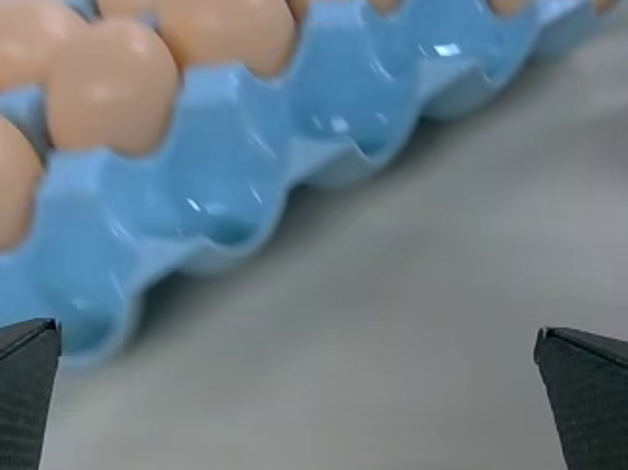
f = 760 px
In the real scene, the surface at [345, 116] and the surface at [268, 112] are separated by 25 millimetres, point to point.
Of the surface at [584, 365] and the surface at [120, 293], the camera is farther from the surface at [120, 293].
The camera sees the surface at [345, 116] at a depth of 224 millimetres.
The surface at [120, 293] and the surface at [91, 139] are 46 millimetres apart.
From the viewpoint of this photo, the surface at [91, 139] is 212 millimetres away.
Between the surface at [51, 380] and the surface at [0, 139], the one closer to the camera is the surface at [51, 380].
